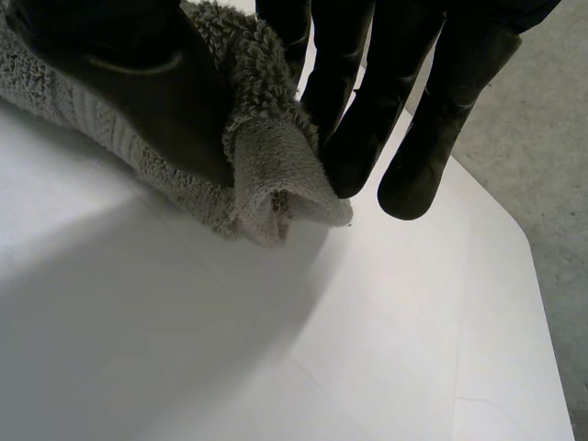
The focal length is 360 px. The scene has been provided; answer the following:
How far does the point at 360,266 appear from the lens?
23.3cm

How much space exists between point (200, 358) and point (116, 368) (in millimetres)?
30

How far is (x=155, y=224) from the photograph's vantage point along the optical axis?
158mm

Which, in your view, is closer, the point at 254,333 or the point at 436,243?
the point at 254,333

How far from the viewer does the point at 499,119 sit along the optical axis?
1.841 ft

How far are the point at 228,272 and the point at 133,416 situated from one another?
6.9cm

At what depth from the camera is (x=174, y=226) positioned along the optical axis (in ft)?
0.538

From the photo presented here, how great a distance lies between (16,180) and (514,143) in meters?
0.634

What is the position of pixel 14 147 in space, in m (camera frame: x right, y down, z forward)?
(-0.108, -0.027, 0.140)

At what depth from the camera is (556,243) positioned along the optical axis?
1.939ft

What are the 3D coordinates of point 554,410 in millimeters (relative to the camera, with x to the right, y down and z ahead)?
(210, 154, 286)

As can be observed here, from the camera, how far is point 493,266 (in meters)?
0.386

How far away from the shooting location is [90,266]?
130 millimetres

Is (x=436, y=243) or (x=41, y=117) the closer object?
(x=41, y=117)

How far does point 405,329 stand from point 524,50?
1.640 ft

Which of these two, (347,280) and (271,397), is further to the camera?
(347,280)

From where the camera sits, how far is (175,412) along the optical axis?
119 mm
